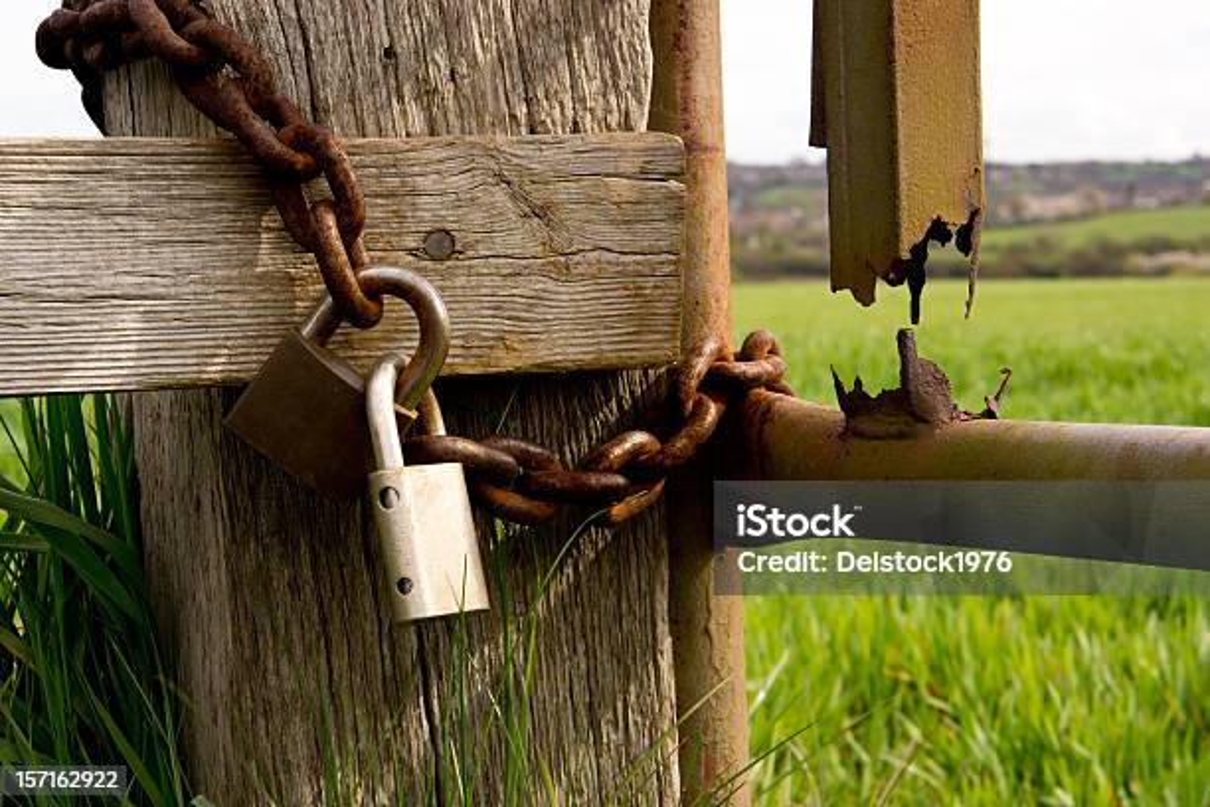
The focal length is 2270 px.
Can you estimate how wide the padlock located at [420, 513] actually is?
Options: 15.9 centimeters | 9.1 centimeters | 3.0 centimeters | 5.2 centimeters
3.0 centimeters

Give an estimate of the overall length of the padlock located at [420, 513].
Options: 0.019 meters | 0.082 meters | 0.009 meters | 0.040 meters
0.082 meters

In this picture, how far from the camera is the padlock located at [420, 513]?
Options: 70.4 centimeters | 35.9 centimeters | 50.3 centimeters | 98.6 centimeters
70.4 centimeters

